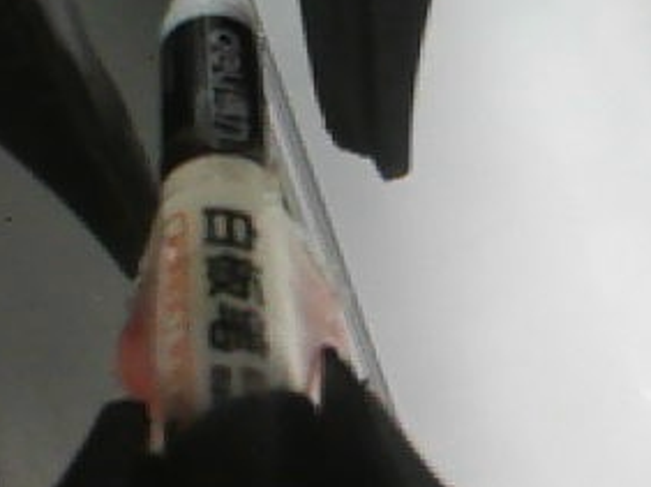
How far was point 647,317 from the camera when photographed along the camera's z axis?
14.16 inches

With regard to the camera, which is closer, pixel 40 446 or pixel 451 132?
pixel 451 132

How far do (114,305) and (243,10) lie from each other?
3.220 feet

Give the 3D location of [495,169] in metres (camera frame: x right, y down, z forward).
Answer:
(0.057, -0.025, 0.391)

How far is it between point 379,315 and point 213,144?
0.291 m

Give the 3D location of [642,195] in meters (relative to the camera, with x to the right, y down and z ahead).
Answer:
(0.096, -0.015, 0.355)

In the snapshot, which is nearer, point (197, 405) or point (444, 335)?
point (197, 405)

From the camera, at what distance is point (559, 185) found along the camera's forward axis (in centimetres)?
37.4

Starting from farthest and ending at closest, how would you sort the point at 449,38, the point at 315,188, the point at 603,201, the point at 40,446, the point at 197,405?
the point at 40,446
the point at 315,188
the point at 449,38
the point at 603,201
the point at 197,405

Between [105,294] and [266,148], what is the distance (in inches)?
39.28

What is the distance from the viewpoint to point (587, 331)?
375mm

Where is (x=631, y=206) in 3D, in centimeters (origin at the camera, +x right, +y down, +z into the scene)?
(9.3, -1.2, 35.8)

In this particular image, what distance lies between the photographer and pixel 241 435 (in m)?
0.104

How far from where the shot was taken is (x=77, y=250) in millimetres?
1131

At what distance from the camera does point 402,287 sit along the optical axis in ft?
1.395

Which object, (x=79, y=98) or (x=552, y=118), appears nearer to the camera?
(x=79, y=98)

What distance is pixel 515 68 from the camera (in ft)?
1.245

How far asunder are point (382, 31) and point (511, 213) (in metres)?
0.246

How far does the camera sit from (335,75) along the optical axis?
152 mm

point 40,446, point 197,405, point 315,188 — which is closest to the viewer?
point 197,405

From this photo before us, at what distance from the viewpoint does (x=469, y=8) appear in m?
0.388

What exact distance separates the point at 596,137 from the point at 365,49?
227mm

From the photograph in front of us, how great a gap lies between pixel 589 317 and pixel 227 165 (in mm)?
249
